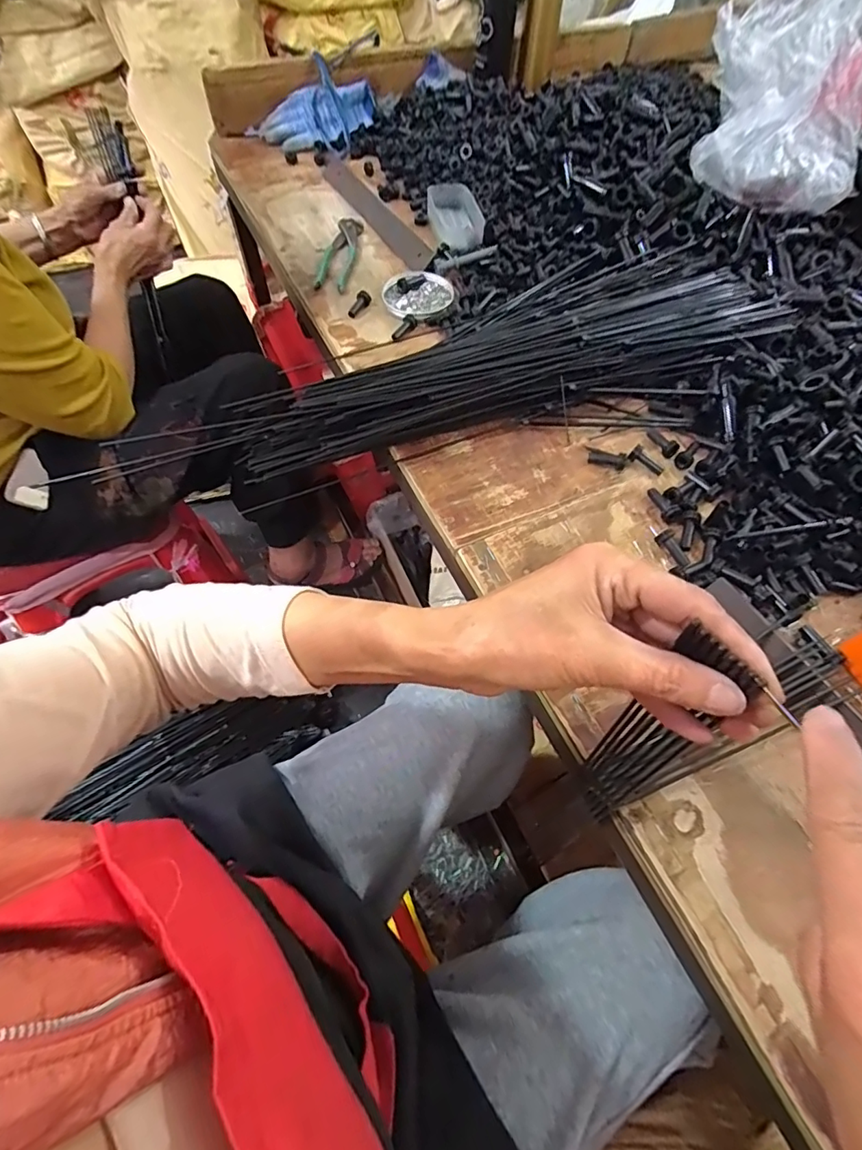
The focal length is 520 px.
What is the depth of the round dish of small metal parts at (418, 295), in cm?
67.6
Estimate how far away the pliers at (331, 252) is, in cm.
71.6
